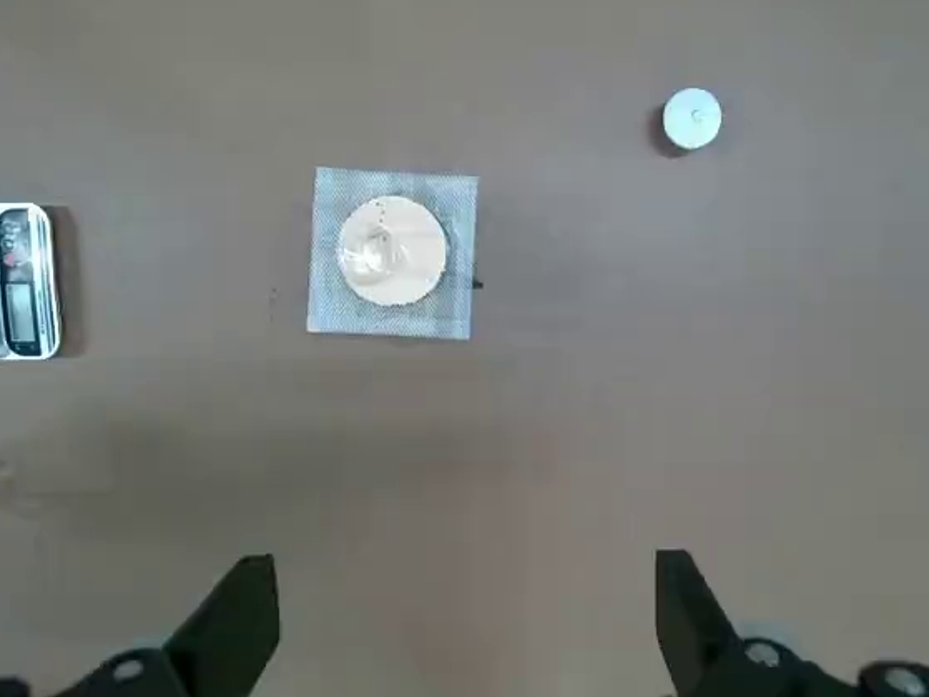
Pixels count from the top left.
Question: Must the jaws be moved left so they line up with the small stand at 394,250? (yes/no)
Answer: yes

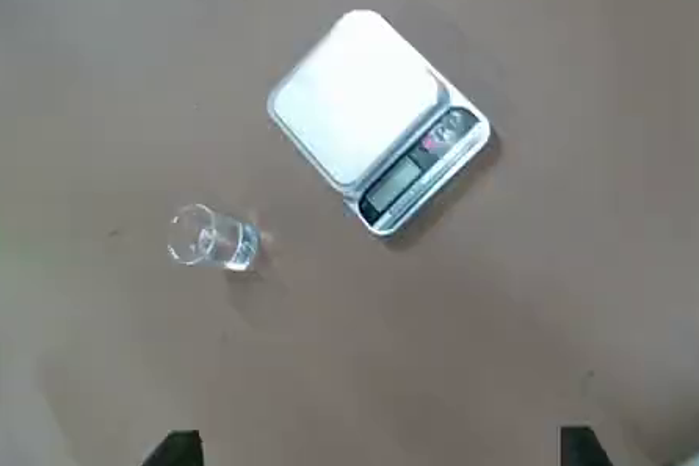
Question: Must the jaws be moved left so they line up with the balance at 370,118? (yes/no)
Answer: yes

